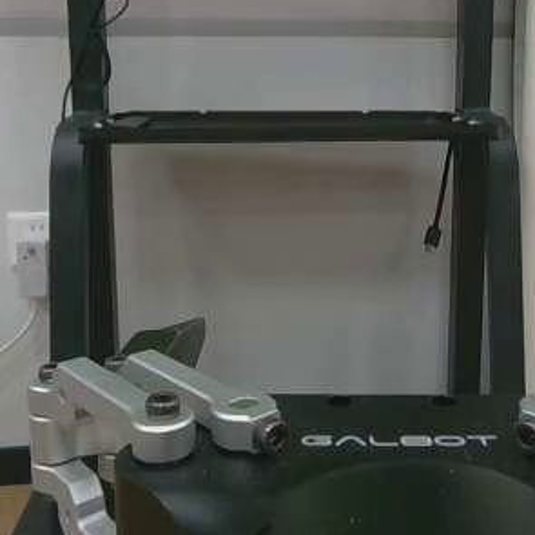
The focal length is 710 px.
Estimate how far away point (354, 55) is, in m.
1.07
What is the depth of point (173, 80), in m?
1.03
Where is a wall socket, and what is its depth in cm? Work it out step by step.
Position in the image: (31, 243)
Edge pixels: (27, 213), (27, 298)
Apparent size = 298 − 213 = 85 px
Physical size ≈ 12.4 cm
Distance = focal length × physical size / apparent size = 710 × 12.4 / 85 = 103.6 cm
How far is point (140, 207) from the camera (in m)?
1.06
